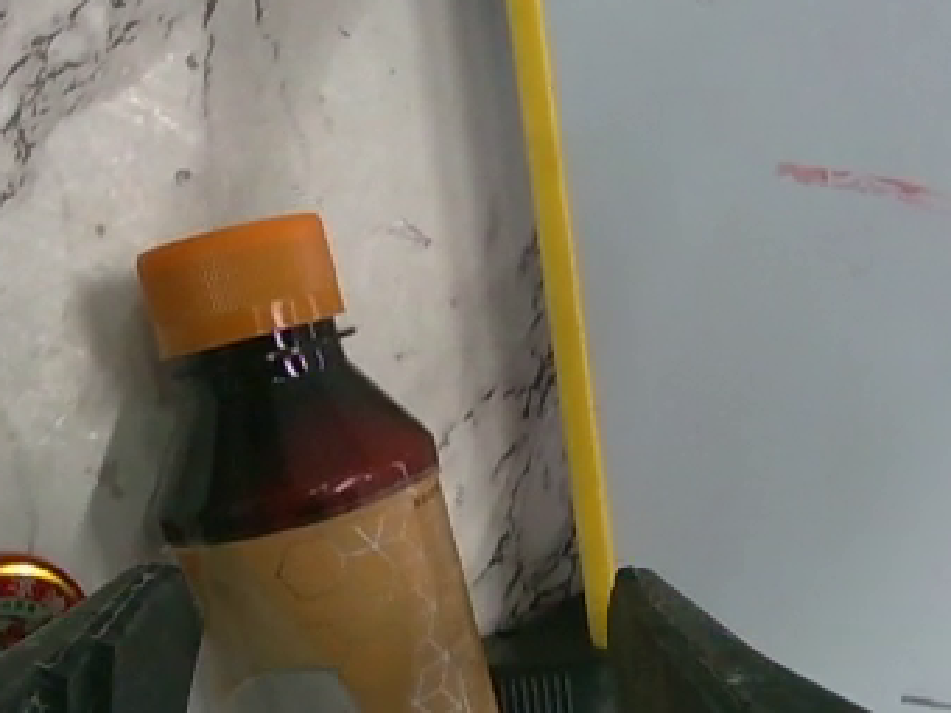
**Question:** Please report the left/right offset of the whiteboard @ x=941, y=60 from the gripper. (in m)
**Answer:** right: 0.081 m

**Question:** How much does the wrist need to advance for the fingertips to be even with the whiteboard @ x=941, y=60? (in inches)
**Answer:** 2.7 in

